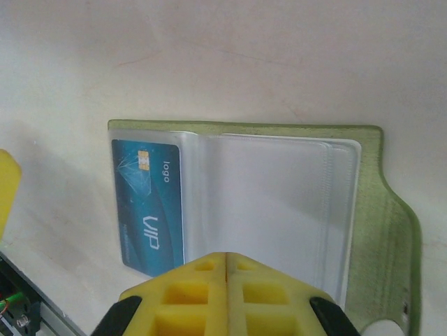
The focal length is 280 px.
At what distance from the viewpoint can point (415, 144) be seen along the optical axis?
9.9cm

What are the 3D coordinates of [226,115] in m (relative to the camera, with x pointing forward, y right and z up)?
(0.135, 0.002, 0.026)

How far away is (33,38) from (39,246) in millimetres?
193

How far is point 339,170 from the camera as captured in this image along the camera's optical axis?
0.114 metres

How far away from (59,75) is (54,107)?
2.5 cm

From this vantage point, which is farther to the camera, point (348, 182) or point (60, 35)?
point (60, 35)

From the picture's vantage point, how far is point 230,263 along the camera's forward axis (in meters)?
0.082

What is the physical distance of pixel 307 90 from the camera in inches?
4.50

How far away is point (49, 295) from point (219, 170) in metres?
0.260

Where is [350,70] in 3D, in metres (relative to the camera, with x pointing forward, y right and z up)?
(0.105, 0.049, 0.037)

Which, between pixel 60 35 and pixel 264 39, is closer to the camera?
pixel 264 39

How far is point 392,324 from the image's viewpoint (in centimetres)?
11.6

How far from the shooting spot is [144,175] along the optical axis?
16.3 centimetres

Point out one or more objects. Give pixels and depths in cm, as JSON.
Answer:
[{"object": "blue credit card", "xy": [148, 203], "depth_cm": 16.5}]

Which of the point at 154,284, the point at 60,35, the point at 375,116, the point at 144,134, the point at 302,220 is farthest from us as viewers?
the point at 60,35

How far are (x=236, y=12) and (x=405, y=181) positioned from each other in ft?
0.327

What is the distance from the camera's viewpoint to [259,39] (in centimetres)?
12.0

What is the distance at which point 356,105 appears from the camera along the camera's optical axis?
4.19 inches
